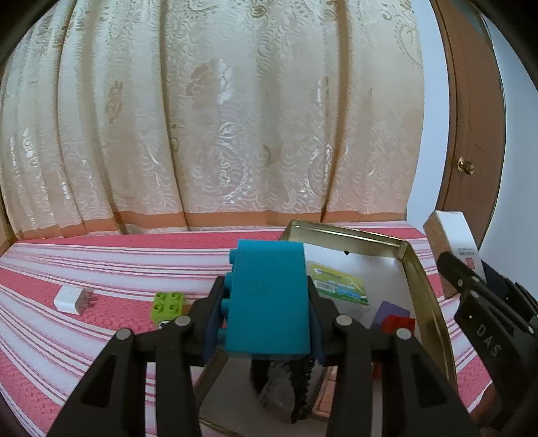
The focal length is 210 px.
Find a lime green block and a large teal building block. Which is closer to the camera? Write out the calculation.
Lime green block: pixel (167, 307), depth ~ 16.9 cm
Large teal building block: pixel (266, 311), depth ~ 9.0 cm
Depths: 9.0 < 16.9
Closer: large teal building block
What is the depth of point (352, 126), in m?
0.301
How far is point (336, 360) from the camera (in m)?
0.064
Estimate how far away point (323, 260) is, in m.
0.292
